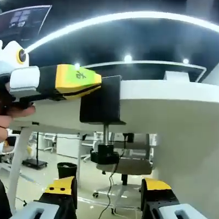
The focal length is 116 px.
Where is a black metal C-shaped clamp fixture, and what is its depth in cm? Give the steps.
Location: (101, 109)
Endpoints: (99, 88), (106, 164)
Apparent size = √((106 - 99)² + (164 - 88)²) = 76 px
Actual size ≈ 9.0 cm
Distance = focal length · actual size / apparent size = 116 · 9.0 / 76 = 13.7 cm
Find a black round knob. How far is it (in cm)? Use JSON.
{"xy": [105, 153], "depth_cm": 13.9}
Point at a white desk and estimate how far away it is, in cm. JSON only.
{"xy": [187, 93], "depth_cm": 10.8}
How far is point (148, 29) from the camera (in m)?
1.817
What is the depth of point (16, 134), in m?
1.100
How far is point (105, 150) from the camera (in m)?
0.140
